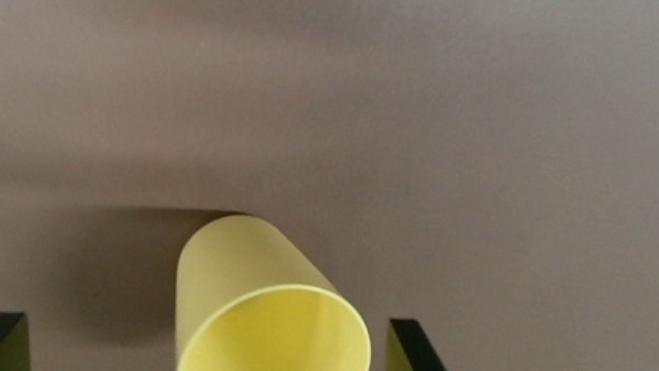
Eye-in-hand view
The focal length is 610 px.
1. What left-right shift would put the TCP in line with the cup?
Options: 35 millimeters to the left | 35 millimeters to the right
35 millimeters to the right
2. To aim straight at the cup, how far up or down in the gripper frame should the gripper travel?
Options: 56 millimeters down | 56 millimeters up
56 millimeters down
